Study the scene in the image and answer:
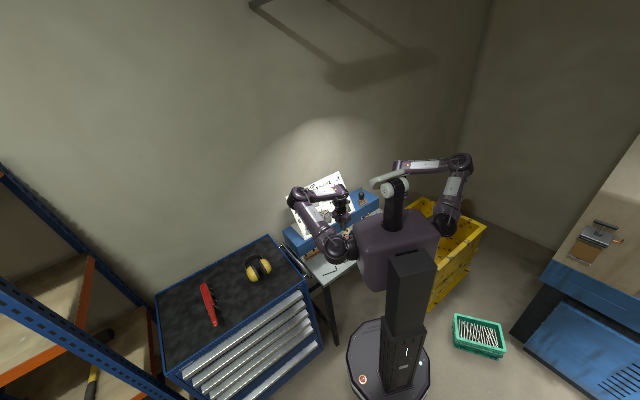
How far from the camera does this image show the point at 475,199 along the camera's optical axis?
2675 millimetres

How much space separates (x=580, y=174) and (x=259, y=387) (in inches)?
110.25

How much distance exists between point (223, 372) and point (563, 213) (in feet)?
9.38

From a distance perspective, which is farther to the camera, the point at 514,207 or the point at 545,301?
the point at 514,207

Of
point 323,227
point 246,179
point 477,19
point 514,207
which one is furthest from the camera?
point 514,207

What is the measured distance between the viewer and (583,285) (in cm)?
117.9

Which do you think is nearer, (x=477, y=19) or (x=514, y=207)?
(x=477, y=19)

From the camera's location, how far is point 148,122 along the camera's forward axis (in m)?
0.94

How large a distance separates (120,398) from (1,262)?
671mm

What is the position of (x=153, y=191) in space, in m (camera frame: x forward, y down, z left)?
(1.050, -0.038, 0.744)

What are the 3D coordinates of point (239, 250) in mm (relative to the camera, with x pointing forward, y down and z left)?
(1452, 312, 497)

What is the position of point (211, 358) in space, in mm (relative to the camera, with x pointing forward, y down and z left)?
(1006, 678, 464)

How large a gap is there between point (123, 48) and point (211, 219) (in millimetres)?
781

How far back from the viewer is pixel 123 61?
2.708ft

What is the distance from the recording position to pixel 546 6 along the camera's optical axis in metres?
1.64

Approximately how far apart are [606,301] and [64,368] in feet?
8.25

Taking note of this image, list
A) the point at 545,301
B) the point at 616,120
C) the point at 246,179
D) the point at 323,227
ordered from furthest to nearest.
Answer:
the point at 616,120 → the point at 545,301 → the point at 246,179 → the point at 323,227

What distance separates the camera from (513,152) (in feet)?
7.14

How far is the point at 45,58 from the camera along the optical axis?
0.72 m

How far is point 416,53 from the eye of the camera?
1628mm

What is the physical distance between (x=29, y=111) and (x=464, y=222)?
2.54 m

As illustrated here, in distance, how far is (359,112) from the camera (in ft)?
5.10

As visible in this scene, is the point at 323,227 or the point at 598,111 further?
the point at 598,111
